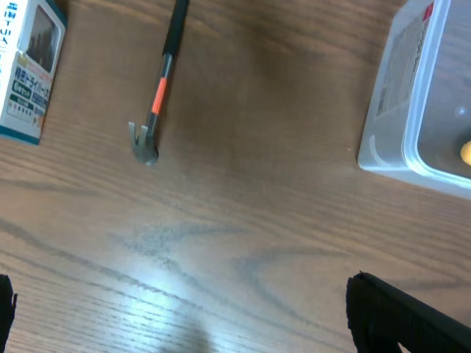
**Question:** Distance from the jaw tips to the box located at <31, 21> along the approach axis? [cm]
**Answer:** 21.9 centimetres

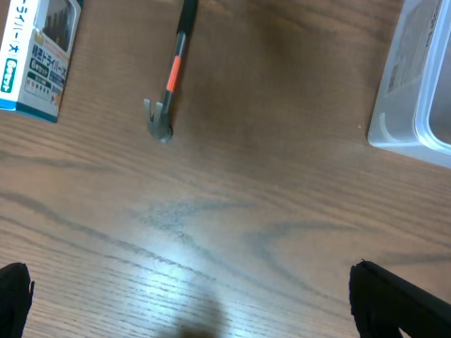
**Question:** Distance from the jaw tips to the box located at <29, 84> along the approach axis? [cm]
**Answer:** 18.4 centimetres

